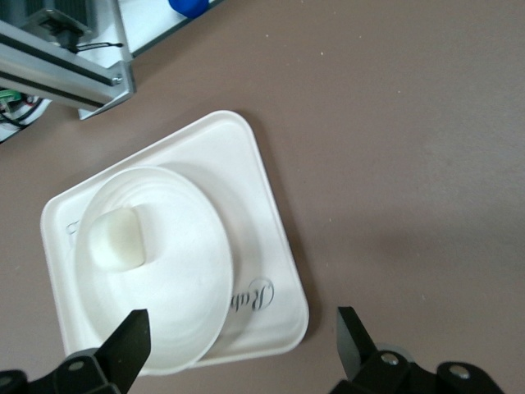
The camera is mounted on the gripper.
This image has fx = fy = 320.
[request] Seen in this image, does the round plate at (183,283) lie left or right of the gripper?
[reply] Left
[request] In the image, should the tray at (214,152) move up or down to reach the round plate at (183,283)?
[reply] Down
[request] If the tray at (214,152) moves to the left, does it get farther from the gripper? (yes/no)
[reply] Yes
